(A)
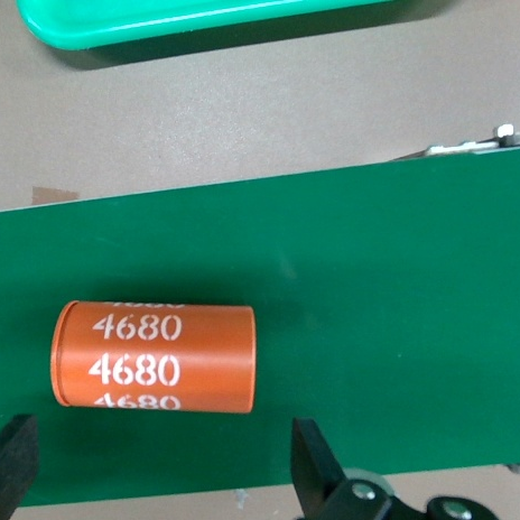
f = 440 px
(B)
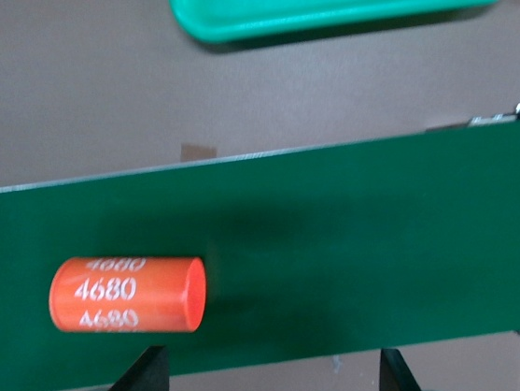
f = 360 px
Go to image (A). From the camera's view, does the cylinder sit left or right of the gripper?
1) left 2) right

1

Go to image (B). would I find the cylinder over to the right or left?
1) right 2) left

2

